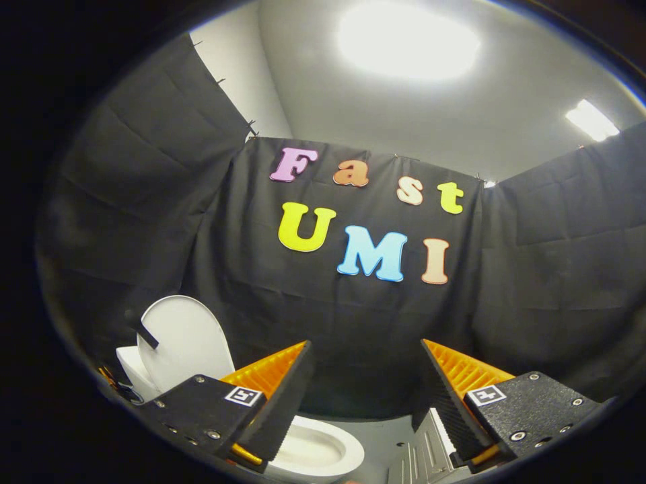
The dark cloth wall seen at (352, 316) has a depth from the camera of 109 cm.
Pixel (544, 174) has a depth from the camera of 74 cm.
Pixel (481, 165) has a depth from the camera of 229 cm.
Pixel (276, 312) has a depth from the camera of 114 cm.
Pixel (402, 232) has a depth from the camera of 124 cm.
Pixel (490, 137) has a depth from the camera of 180 cm.
